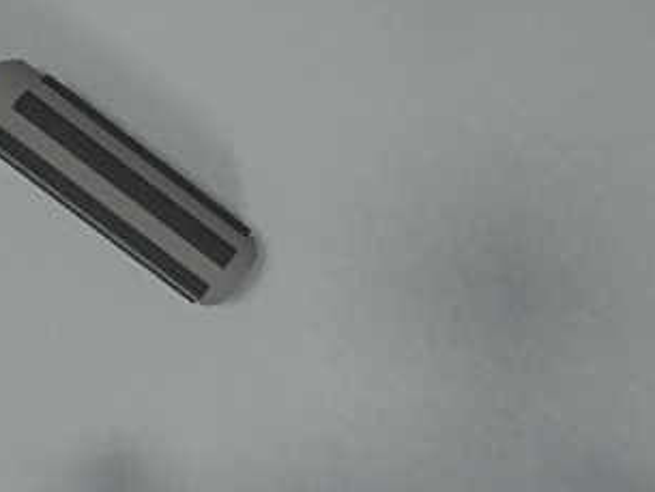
distance camera to the point at (445, 233) - 22.1 cm
the screwdriver seen at (71, 151) camera distance - 19.0 cm
distance from camera to the point at (340, 147) - 21.6 cm
sensor-to-point at (540, 297) distance - 22.5 cm
distance camera to the point at (443, 250) - 22.1 cm
